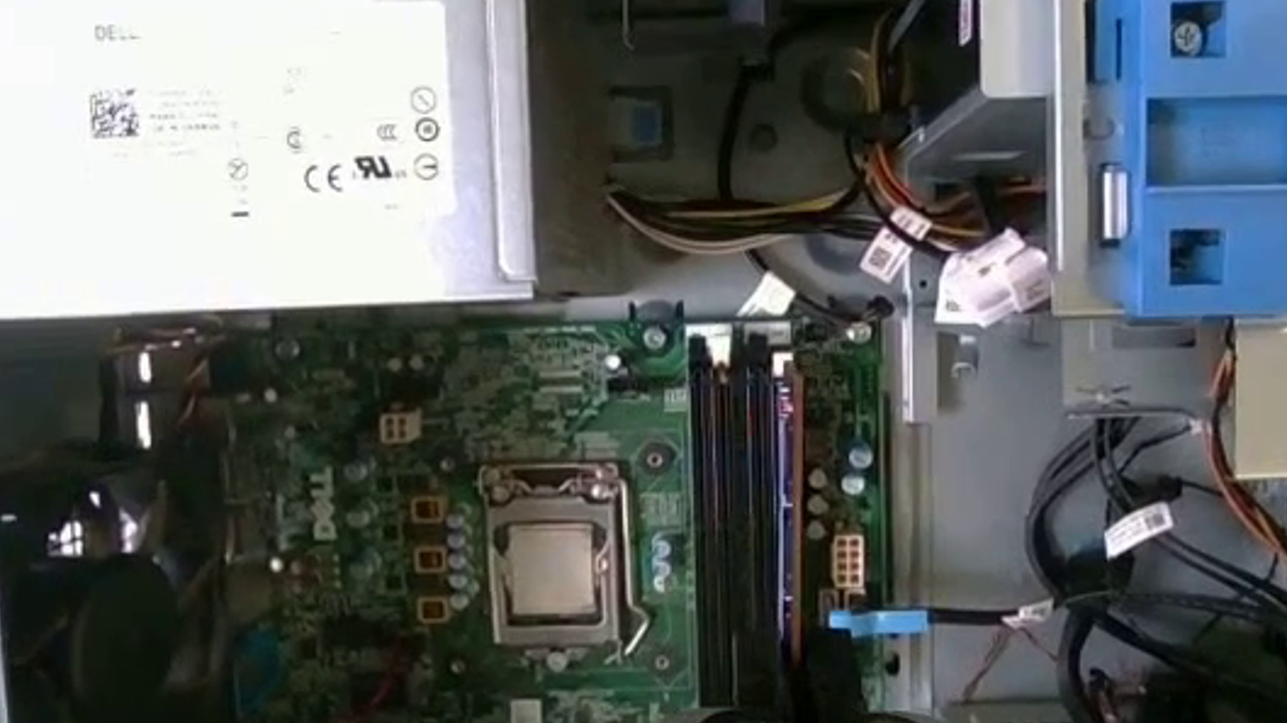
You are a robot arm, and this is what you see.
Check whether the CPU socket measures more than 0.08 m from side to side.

Nope

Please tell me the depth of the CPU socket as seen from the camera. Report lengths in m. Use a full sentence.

The distance between the camera and the CPU socket comes out to 0.344 m.

